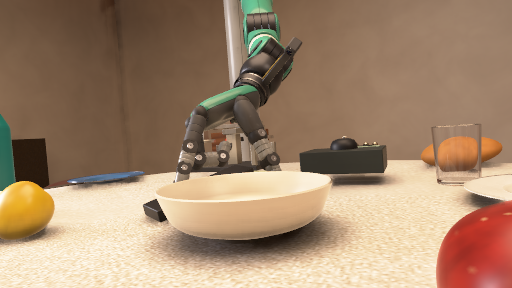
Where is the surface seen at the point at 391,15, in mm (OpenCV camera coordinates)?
(1213, -1150, 3103)

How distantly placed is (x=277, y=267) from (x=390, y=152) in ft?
10.260

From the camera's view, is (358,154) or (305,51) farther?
(305,51)

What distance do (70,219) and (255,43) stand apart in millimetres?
487

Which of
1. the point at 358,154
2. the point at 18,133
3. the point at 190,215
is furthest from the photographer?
the point at 18,133

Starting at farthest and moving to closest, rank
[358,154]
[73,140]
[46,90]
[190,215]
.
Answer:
1. [73,140]
2. [46,90]
3. [358,154]
4. [190,215]

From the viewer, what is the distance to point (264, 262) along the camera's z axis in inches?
11.83

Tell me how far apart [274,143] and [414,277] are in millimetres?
745

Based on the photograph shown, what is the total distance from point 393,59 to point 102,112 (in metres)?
3.238

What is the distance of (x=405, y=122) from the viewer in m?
3.105

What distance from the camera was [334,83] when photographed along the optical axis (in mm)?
3338

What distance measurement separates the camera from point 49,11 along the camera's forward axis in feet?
11.711

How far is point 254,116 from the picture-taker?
20.58 inches

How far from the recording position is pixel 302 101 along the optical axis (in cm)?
347.6

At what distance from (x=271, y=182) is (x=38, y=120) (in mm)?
3632

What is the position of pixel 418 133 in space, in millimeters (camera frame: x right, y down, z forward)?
(1438, -93, 3068)

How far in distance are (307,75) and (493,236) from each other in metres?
3.393

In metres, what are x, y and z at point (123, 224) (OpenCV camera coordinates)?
(-0.185, 0.112, 0.484)

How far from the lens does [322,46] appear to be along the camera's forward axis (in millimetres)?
3365

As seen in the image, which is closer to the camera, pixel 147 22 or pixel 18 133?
pixel 18 133

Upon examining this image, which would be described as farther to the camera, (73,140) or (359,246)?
(73,140)

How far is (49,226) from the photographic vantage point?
507 millimetres

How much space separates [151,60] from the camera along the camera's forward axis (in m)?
4.203
